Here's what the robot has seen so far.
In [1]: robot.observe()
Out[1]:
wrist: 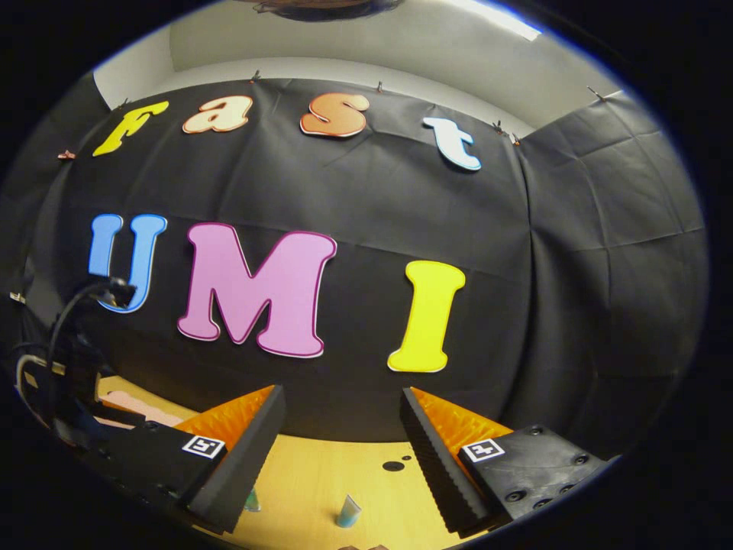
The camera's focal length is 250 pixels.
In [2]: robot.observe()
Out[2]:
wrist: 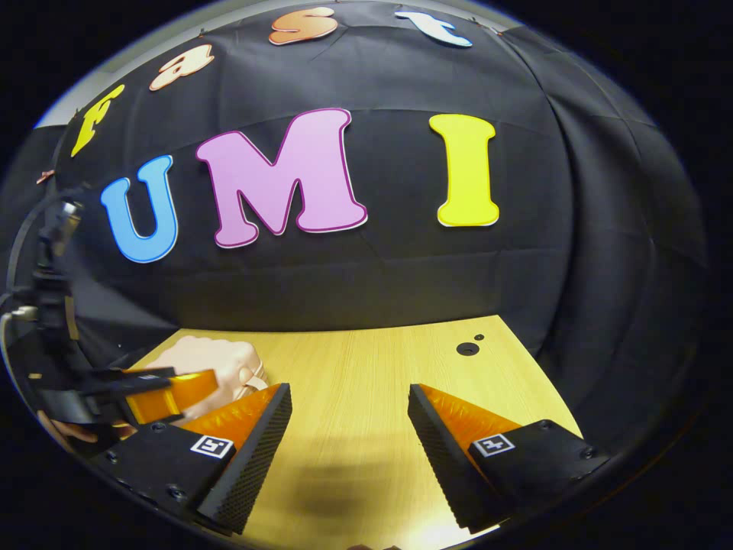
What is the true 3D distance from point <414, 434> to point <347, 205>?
508 mm
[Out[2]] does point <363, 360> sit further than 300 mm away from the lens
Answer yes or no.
Yes
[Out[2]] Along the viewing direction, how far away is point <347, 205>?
484 mm
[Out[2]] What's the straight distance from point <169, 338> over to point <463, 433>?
1000 mm
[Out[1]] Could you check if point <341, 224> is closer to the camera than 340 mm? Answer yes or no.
No
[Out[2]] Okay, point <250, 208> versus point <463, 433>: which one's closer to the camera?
Point <463, 433>
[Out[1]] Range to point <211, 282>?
460 mm
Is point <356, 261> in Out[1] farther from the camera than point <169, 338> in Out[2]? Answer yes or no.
No
